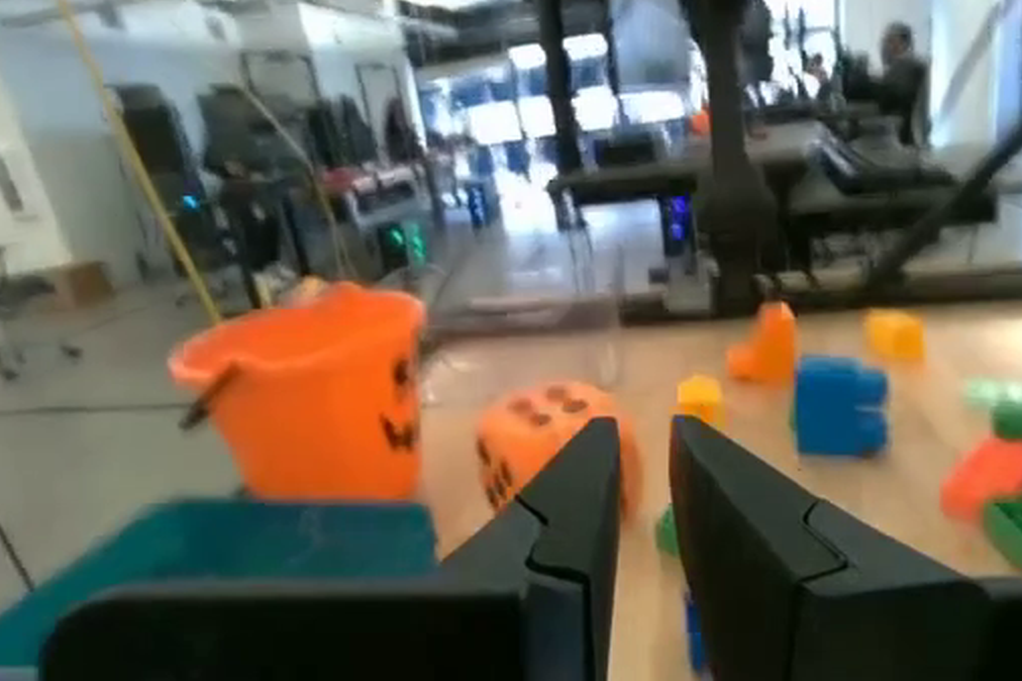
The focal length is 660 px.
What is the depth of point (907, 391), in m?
0.53
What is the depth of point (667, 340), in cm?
71.7
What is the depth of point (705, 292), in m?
0.80
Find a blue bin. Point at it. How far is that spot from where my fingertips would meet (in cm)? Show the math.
Where the fingertips would meet: pixel (637, 438), depth ~ 11.0 cm
Blue bin: pixel (200, 538), depth ~ 38.5 cm
Forward = object depth - fingertip depth = 38.5 - 11.0 = 27.5 cm
Right of the fingertips ~ -23.3 cm
Down from the fingertips ~ 10.8 cm
Straight-line distance = sqrt(forward**2 + right**2 + down**2) = sqrt(27.5**2 + (-23.3)**2 + 10.8**2) = 37.6 cm
